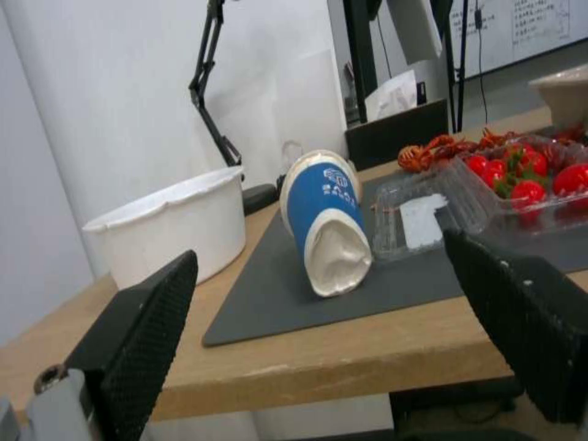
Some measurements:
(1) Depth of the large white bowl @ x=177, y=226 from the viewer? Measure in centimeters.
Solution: I'd estimate 36.2 centimeters.
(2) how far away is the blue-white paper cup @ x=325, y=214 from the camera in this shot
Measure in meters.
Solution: The blue-white paper cup @ x=325, y=214 sits about 0.252 meters away.
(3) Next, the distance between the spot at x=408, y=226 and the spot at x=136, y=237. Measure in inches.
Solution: ~12.5 inches
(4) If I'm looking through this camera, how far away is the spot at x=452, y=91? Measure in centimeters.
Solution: 239.7 centimeters, roughly.
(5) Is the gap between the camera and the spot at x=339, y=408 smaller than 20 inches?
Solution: No
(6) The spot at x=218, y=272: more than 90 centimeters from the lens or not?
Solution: No
